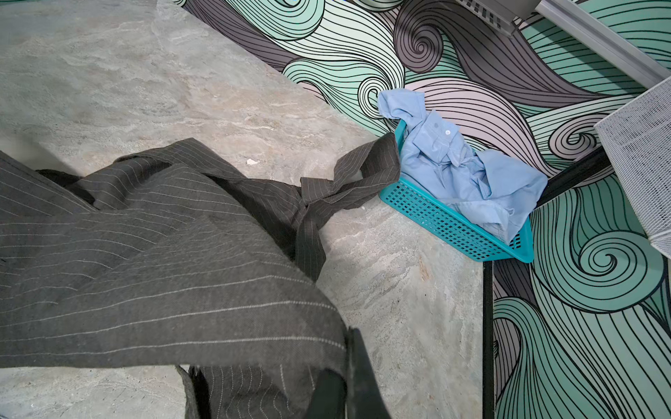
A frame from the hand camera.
Which is at a greater distance from the camera, pixel column 450, row 302 or pixel column 558, row 163?
Pixel column 558, row 163.
Depth reading at pixel column 550, row 377 (mm)?
393 mm.
How far back from the lens is pixel column 586, row 108 (mm)?
475 mm.
Work out how far pixel column 268, row 147 is from the camera's viewpoint. (in mm)
513 mm.
Give me the range from the camera to pixel column 573, row 36. (in mm)
404 mm.
Determine whether pixel column 217, row 70 is positioned at a distance of less than 1000 mm from the camera. Write 1 for yes and 0 for no.
1
I want to know how far pixel column 268, row 147 is from pixel column 586, row 108. (in mm)
658 mm.
